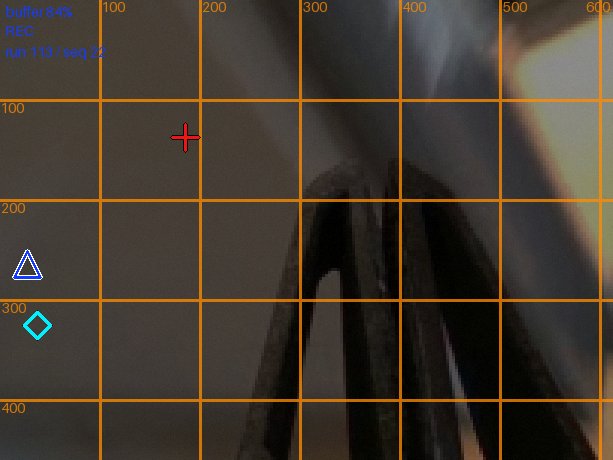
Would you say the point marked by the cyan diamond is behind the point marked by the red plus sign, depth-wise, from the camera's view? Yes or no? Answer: Yes.
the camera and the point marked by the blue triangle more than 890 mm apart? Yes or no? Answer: No.
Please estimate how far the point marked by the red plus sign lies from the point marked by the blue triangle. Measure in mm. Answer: 166 mm.
